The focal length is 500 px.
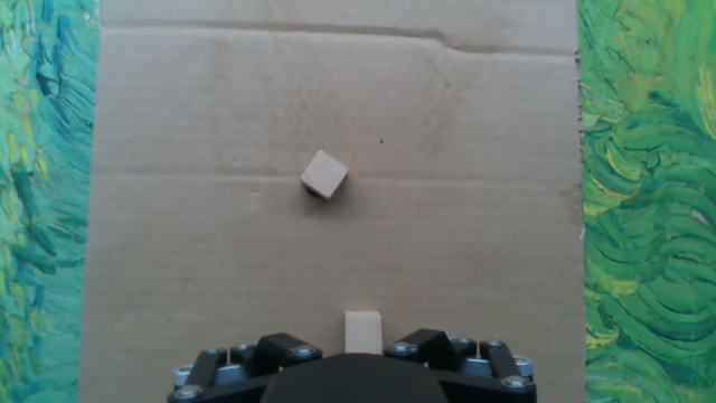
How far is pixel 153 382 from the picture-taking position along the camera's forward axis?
0.280 metres

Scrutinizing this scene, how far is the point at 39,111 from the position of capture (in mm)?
293

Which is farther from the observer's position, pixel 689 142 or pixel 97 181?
pixel 689 142

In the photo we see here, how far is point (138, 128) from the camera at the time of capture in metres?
0.292

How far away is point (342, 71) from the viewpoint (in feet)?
0.979

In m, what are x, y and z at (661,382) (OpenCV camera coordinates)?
(0.179, 0.110, 0.301)

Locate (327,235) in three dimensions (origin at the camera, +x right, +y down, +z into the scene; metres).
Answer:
(-0.020, 0.022, 0.291)

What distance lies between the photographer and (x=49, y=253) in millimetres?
288

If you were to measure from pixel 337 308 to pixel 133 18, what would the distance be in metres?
0.206

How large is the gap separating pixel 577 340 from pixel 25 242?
32.2 cm

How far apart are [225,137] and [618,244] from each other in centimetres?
24.2

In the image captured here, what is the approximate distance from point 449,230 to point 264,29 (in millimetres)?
160

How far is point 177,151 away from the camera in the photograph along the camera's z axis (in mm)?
291

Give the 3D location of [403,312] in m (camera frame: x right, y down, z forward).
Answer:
(0.024, 0.066, 0.290)

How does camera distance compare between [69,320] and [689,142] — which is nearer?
[69,320]

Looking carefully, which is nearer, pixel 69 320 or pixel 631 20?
pixel 69 320

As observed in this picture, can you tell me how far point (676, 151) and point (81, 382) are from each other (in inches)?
14.70

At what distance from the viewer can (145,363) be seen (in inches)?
11.07

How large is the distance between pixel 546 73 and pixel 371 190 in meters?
0.128

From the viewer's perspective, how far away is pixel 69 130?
295 millimetres

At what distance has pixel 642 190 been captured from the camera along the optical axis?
30.9 centimetres
